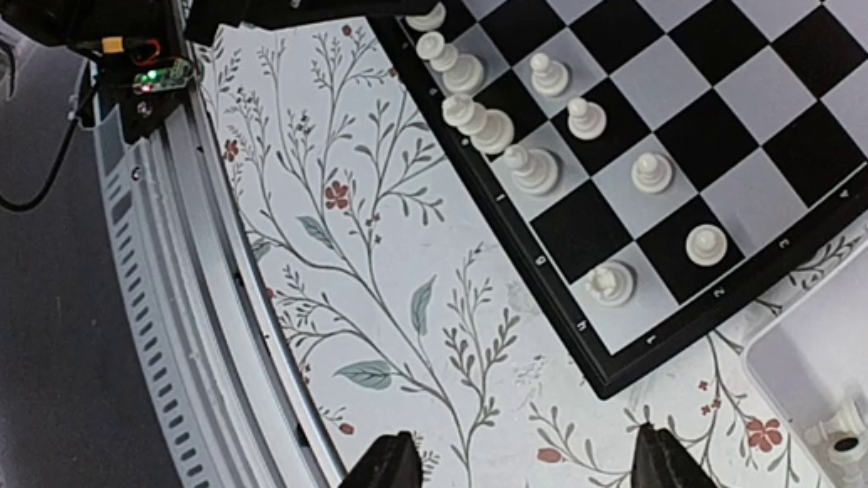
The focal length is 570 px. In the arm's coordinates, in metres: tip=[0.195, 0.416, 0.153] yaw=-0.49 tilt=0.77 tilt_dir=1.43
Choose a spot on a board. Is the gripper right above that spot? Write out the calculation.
Board: at (783, 10)
Going straight down, the gripper lands at: (625, 383)
Offset right in the image ~ 0.080 m
Offset up in the image ~ 0.147 m
Image right, in the arm's axes = (cos(yaw), sin(yaw)) = (cos(-0.49), sin(-0.49)) = (0.882, -0.471)
Image up, in the arm's axes = (-sin(yaw), cos(yaw)) = (0.471, 0.882)
Move = offset right * image right + offset up * image up = 0.080 * (0.882, -0.471) + 0.147 * (0.471, 0.882) = (0.140, 0.092) m
Goal = tip + move = (0.195, 0.416) + (0.140, 0.092) = (0.335, 0.508) m
Distance to move = sqrt(0.140**2 + 0.092**2) = 0.168 m
Lined up (within 0.02 m)? 0.168 >= 0.02, so no
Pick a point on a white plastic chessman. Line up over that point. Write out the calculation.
White plastic chessman: at (491, 131)
Going straight down, the gripper lands at: (625, 383)
Offset right in the image ~ -0.049 m
Offset up in the image ~ 0.104 m
Image right, in the arm's axes = (cos(yaw), sin(yaw)) = (cos(-0.49), sin(-0.49)) = (0.882, -0.471)
Image up, in the arm's axes = (-sin(yaw), cos(yaw)) = (0.471, 0.882)
Move = offset right * image right + offset up * image up = -0.049 * (0.882, -0.471) + 0.104 * (0.471, 0.882) = (0.006, 0.115) m
Goal = tip + move = (0.195, 0.416) + (0.006, 0.115) = (0.201, 0.531) m
Distance to move = sqrt(0.006**2 + 0.115**2) = 0.115 m
Lined up already (within 0.02 m)? 0.115 >= 0.02, so no
